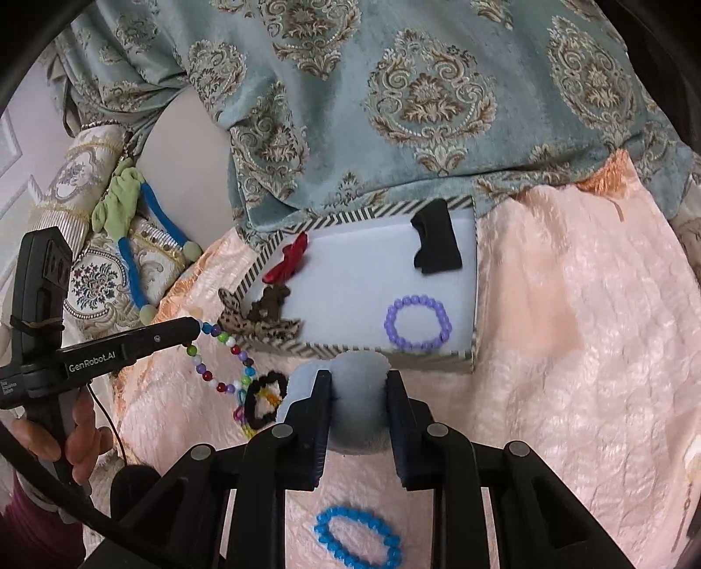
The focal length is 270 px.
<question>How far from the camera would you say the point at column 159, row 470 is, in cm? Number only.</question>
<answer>26.0</answer>
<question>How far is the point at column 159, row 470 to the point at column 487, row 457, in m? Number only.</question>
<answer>0.414</answer>
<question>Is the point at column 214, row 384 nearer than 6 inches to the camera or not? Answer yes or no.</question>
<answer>No.</answer>
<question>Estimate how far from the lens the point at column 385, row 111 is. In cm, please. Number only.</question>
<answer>34.2</answer>
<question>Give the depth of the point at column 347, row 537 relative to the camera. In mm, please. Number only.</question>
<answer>147</answer>
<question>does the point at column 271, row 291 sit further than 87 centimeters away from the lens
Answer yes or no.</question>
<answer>No.</answer>
